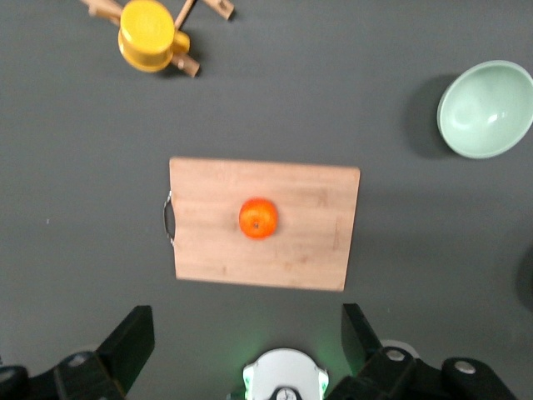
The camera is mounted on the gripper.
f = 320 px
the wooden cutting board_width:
13in
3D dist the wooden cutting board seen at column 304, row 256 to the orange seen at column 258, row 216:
5in
